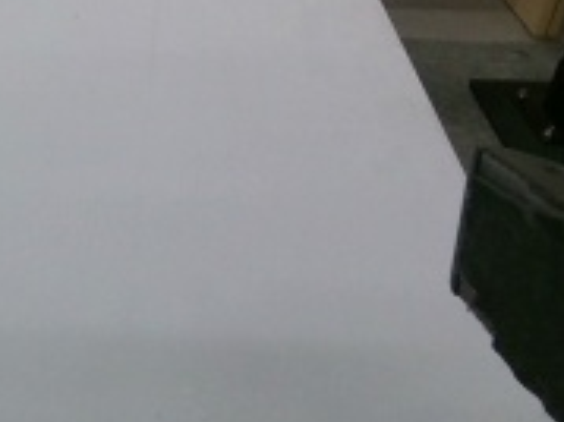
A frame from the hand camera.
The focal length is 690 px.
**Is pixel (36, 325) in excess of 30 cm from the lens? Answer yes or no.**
no

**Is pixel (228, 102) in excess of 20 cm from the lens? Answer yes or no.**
yes

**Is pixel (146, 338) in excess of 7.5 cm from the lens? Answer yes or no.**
yes

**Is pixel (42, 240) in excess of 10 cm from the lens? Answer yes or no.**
yes

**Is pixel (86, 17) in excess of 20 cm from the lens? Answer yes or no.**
yes

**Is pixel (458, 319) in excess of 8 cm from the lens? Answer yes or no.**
yes

